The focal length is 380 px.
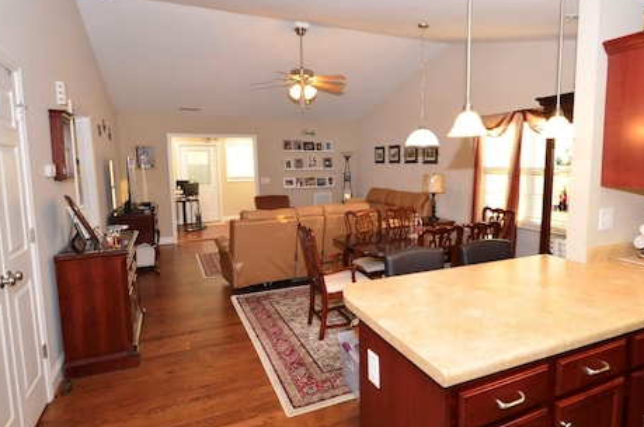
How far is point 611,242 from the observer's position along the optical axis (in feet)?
7.65

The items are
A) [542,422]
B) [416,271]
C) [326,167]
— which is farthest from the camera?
[326,167]

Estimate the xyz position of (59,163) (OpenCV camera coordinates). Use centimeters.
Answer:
(-200, -39, 302)

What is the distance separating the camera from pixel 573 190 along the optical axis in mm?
2320

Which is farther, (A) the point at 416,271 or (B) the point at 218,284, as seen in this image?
(B) the point at 218,284

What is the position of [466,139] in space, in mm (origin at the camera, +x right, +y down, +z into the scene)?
(2145, -1097, 5522)

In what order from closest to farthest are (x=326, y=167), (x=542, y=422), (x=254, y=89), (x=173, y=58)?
(x=542, y=422), (x=173, y=58), (x=254, y=89), (x=326, y=167)

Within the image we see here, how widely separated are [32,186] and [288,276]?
9.19ft

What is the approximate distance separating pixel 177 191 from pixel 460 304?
8.75m

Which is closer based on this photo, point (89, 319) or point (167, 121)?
point (89, 319)

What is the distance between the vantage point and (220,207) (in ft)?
33.0

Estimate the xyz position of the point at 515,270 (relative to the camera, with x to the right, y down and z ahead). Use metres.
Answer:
(1.11, 0.32, 2.16)

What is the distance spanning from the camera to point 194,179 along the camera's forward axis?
9.94 metres

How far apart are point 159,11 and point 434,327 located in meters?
4.66

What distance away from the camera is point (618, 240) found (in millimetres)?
2359

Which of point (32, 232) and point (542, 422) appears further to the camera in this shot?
point (32, 232)

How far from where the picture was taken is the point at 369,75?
6674 millimetres

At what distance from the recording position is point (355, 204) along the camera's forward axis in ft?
17.0

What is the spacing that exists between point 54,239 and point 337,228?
2.87 metres

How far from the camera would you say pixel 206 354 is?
323cm

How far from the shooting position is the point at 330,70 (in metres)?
6.28

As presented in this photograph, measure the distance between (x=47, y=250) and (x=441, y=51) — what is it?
18.7ft

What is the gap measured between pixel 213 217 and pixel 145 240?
4584 mm
